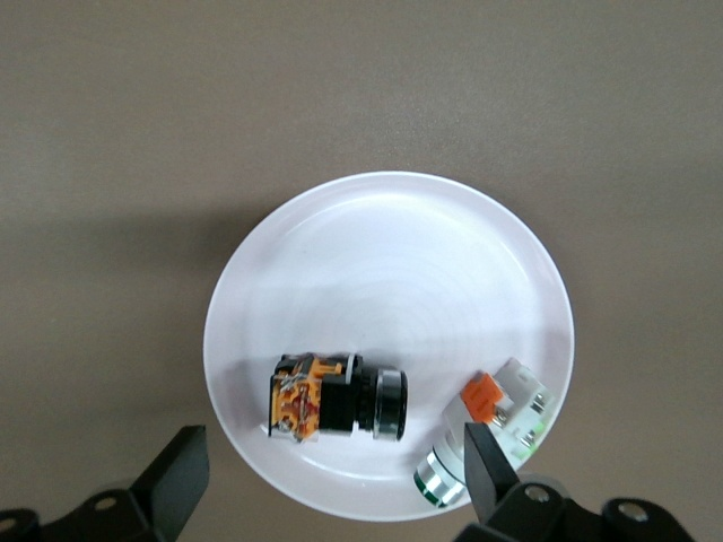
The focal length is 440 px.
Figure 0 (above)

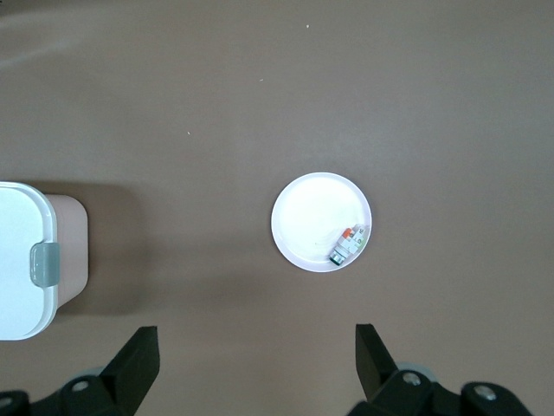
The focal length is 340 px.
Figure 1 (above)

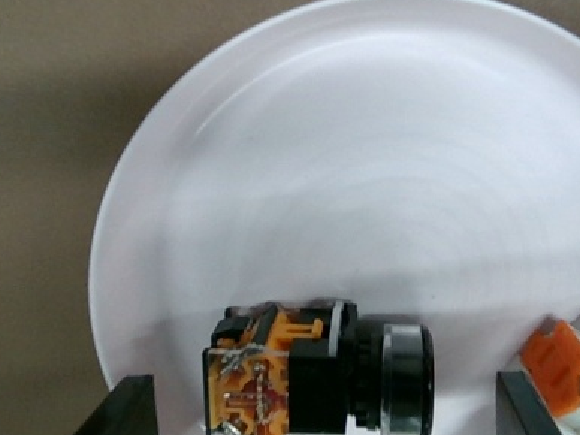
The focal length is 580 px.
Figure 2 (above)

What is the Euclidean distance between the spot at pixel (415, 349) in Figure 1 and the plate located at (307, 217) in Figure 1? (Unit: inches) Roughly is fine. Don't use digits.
thirteen inches
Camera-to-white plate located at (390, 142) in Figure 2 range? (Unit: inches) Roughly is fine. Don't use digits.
seven inches
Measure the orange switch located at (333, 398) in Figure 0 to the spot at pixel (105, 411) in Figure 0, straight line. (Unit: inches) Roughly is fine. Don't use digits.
five inches
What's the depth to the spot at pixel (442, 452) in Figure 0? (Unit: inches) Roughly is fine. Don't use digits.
nine inches
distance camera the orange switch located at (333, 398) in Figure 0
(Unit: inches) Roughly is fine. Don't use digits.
eight inches
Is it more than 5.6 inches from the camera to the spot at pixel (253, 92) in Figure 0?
yes
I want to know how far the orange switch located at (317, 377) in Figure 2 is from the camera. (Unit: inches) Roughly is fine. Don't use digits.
seven inches
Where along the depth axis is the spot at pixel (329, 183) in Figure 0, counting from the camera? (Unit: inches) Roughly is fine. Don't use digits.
eight inches
